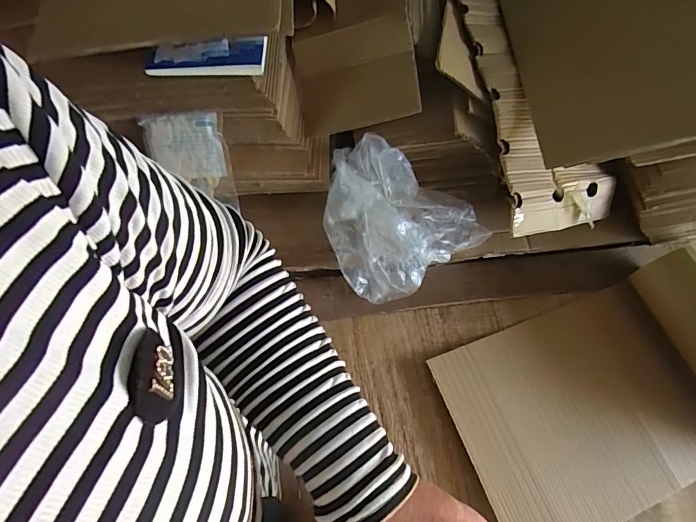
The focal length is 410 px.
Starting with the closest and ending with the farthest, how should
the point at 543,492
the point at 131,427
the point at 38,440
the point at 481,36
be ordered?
the point at 38,440 < the point at 131,427 < the point at 543,492 < the point at 481,36

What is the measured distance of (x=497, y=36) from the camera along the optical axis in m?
0.70

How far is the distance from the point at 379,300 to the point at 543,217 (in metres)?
0.32

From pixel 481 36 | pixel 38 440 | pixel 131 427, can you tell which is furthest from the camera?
pixel 481 36

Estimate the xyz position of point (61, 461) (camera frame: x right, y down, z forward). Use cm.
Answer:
(-10.3, 7.3, 16.1)

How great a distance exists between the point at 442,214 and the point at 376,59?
279 millimetres

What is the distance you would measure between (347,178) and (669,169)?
57.9 centimetres

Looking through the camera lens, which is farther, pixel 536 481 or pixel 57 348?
pixel 536 481

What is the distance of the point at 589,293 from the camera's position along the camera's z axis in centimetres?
77.3

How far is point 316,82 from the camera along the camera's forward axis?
2.347 ft

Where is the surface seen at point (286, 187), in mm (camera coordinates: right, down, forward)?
(-101, -125, 718)

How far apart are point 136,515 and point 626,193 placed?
0.84m

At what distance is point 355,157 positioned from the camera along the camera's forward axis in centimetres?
70.0

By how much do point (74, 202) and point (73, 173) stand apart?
0.042 feet

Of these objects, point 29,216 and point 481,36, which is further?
point 481,36

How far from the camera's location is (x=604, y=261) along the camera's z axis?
80.4 centimetres

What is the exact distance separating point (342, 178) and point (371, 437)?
0.47m

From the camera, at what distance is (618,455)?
0.65 m

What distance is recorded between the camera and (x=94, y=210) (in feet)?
0.67

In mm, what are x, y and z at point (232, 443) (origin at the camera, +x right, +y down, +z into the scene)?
(-62, 100, 234)

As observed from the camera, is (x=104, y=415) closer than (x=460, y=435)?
Yes

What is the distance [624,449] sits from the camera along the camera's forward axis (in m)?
0.65

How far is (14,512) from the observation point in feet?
0.49
